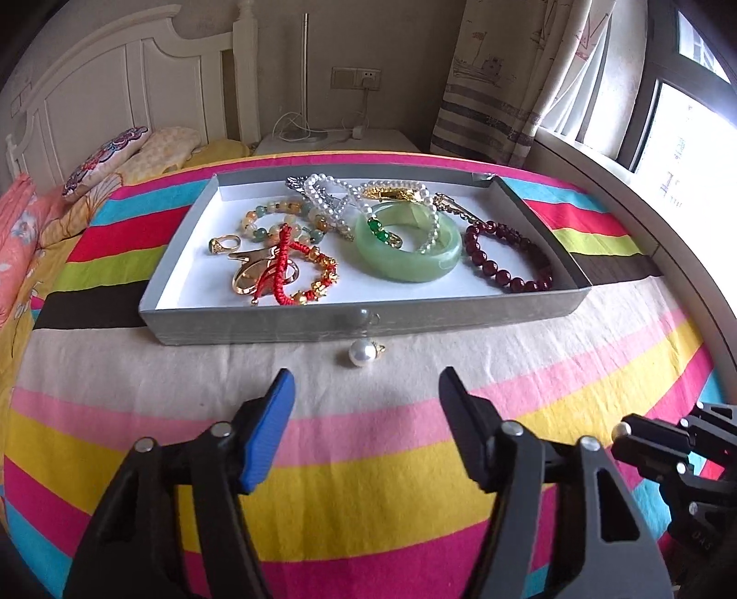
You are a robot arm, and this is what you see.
Weighing pixel (449, 102) against pixel (190, 299) for camera distance, the nearer is pixel (190, 299).
The camera is separated from the grey tray at (359, 322) by 142 millimeters.
The range from the camera to pixel (241, 137) is 815 millimeters.
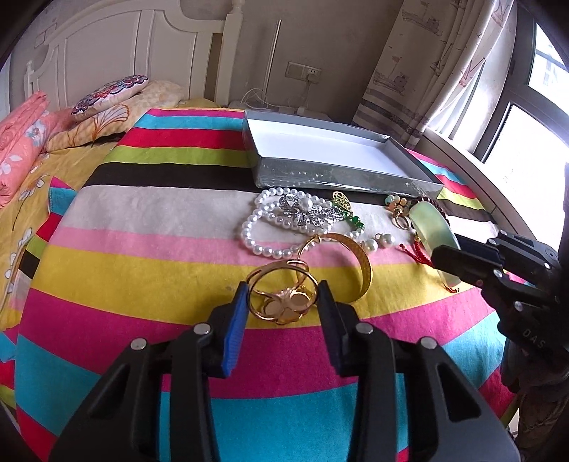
Weighing the silver brooch at (309, 213) against the bright striped cloth at (142, 284) for camera distance, the nearer is the bright striped cloth.
The camera is separated from pixel (126, 309) by 108 millimeters.
The range from the camera to pixel (281, 361) is 112 millimeters.
